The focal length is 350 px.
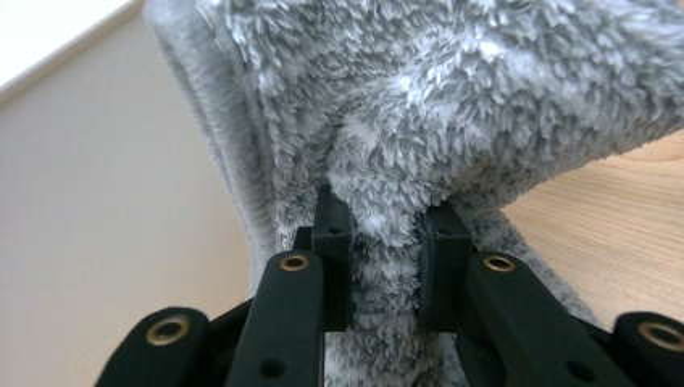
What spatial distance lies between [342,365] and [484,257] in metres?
0.045

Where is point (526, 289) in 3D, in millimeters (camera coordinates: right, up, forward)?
(34, -18, 64)

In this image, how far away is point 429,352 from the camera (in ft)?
0.295

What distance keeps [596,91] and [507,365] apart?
0.056 meters

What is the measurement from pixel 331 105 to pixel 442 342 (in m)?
0.068

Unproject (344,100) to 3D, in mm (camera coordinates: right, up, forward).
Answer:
(1, 23, 87)

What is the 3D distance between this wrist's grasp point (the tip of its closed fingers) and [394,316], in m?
0.035

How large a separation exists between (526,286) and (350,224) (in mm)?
40

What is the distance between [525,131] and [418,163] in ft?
0.076

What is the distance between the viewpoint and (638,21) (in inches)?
2.65

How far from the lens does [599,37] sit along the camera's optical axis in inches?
2.66

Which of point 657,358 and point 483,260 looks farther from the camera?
point 483,260

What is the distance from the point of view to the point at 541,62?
7.0 centimetres

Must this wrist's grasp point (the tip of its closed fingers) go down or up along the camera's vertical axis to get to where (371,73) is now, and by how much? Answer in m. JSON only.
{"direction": "up", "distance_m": 0.037}

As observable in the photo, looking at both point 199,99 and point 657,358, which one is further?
point 199,99

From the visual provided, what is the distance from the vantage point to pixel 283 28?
7.7cm

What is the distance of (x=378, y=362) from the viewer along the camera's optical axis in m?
0.088

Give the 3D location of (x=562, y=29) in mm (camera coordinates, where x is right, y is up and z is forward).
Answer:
(44, 33, 69)

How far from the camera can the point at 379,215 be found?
0.276 ft

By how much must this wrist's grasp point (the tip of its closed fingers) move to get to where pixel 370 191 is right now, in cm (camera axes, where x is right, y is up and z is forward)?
(-0.2, 0.9, -2.7)

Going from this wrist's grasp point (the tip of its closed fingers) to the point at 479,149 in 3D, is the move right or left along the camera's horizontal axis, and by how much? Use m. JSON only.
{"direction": "right", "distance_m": 0.021}

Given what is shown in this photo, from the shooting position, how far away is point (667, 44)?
0.067 m

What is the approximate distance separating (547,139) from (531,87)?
12mm

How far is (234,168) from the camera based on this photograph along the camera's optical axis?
0.294 ft
